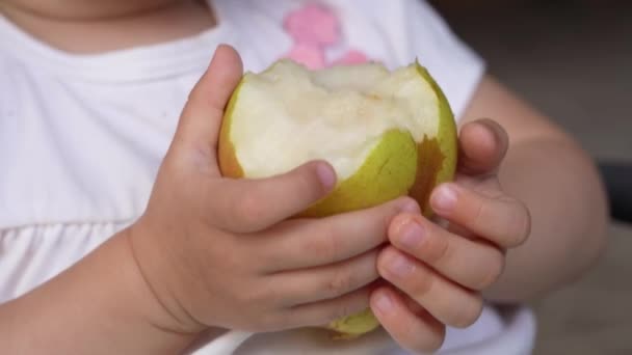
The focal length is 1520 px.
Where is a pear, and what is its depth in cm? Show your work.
Position in the image: (343, 134)
Opposite edges: (225, 113), (455, 161)
Size in the image = √((455 - 225)² + (161 - 113)²) = 235 px
True size ≈ 6.5 cm
Depth = focal length × true size / size in the image = 1520 × 6.5 / 235 = 42.0 cm
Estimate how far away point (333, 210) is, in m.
0.405
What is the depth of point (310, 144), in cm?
41.2
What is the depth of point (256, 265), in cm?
41.4
